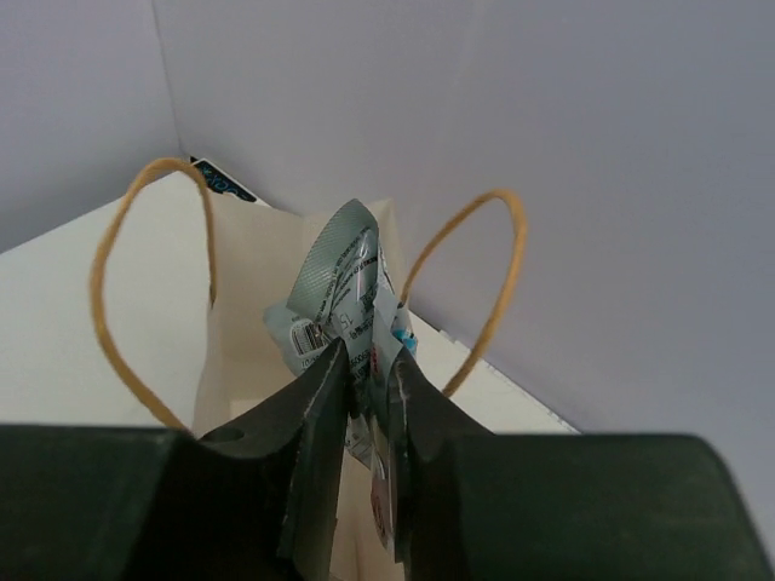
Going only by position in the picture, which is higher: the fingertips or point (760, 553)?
The fingertips.
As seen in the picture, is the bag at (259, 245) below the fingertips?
No.
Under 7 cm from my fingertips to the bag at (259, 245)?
No.
